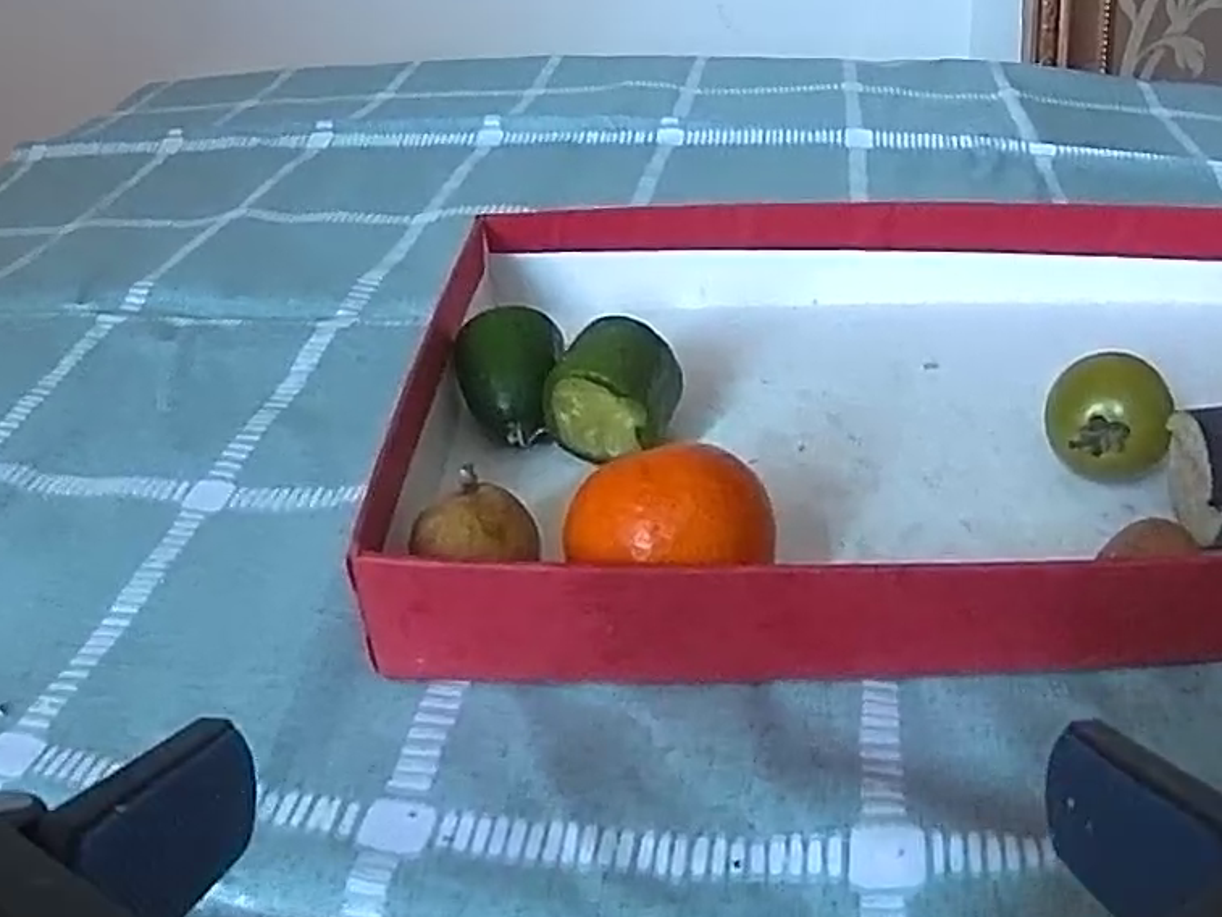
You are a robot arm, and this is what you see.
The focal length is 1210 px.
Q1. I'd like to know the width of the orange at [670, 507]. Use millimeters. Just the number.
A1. 26

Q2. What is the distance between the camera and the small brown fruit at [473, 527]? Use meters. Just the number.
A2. 0.254

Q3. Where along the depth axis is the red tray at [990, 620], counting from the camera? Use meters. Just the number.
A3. 0.235

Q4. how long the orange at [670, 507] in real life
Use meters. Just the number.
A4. 0.041

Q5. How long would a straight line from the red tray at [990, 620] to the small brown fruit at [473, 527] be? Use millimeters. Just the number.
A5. 109

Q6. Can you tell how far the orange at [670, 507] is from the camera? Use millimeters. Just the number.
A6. 237

